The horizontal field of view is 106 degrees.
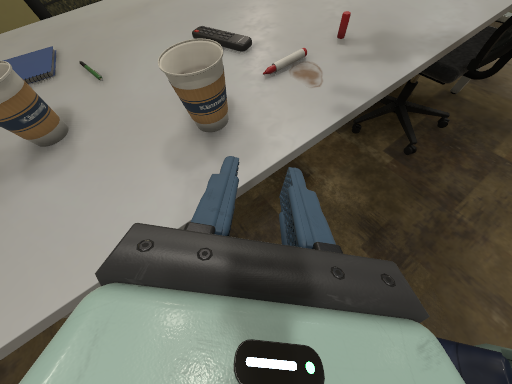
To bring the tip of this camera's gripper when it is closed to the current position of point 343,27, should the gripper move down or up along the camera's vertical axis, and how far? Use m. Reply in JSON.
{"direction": "up", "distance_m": 0.369}

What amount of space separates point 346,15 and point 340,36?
0.129 ft

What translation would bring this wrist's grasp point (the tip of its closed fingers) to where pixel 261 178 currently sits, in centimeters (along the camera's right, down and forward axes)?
(0.5, -1.1, 15.9)

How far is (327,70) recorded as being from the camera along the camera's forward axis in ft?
1.349

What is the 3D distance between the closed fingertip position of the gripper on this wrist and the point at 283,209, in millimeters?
32

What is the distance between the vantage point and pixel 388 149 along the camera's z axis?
1216mm

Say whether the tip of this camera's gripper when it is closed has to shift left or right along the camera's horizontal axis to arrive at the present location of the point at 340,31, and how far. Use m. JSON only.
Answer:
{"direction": "right", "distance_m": 0.195}

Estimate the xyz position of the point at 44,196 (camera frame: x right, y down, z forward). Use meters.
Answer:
(-0.336, 0.007, 0.308)

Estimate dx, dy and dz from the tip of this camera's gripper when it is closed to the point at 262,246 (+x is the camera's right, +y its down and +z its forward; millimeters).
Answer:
(-1, 30, -87)

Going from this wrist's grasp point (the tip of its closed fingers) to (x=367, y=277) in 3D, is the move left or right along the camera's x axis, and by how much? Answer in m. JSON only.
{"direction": "right", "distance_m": 0.033}

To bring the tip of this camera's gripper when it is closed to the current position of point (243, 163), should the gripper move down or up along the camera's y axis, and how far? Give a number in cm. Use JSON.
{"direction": "up", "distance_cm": 3.4}

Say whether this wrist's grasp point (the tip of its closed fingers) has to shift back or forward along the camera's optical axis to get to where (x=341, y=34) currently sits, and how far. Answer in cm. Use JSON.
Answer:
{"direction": "forward", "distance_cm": 30.7}

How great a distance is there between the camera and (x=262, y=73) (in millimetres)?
424

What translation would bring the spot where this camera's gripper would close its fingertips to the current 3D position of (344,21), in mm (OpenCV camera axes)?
(196, -374, 286)

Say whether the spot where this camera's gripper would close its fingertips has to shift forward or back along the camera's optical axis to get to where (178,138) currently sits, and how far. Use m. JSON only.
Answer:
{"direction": "forward", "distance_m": 0.195}

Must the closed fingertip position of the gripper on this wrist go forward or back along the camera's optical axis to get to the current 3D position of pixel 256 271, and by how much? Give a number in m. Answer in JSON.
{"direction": "back", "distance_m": 0.095}

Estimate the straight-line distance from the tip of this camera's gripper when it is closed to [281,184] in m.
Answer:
1.011

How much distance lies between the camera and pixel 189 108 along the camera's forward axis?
30.2 centimetres
